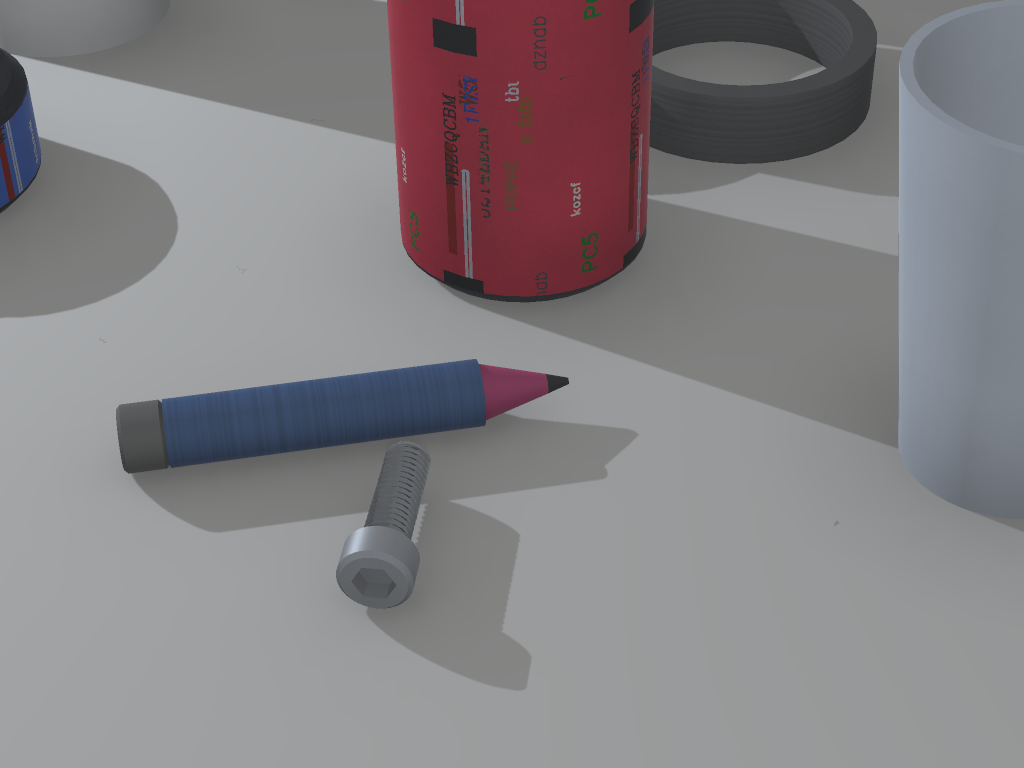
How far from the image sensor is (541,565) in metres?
0.460

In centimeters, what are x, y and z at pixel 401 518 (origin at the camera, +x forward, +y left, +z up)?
(45.4, 2.7, -3.2)

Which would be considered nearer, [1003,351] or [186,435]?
[1003,351]

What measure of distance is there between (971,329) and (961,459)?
0.137 feet

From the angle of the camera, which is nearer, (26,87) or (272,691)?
(272,691)

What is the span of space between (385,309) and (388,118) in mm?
110

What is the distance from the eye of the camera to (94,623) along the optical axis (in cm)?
44.7

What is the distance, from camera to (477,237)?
0.532 m

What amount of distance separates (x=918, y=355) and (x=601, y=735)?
0.402ft

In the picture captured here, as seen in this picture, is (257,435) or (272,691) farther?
(257,435)

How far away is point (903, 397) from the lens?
0.476m

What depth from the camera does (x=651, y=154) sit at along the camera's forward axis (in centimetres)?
61.3

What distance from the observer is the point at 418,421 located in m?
0.490

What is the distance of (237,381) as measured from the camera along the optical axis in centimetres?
52.0

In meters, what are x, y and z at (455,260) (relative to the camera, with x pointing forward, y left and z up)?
(0.541, 0.016, 0.035)

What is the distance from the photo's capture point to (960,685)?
42.7 cm

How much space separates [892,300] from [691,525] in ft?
0.380
